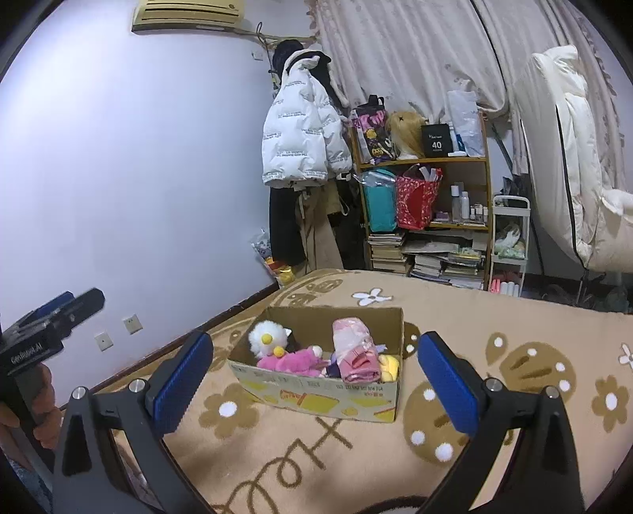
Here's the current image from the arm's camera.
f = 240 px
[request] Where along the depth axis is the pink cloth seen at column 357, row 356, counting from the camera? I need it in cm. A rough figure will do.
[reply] 25 centimetres
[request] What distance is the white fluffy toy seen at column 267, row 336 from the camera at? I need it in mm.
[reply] 338 millimetres
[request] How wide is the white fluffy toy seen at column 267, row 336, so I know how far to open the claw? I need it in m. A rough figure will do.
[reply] 0.06 metres
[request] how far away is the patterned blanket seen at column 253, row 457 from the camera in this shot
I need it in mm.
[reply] 256 millimetres
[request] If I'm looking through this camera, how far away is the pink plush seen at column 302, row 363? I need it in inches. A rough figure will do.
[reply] 12 inches
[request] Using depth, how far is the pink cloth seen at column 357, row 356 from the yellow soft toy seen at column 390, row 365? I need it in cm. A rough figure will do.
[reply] 8 centimetres
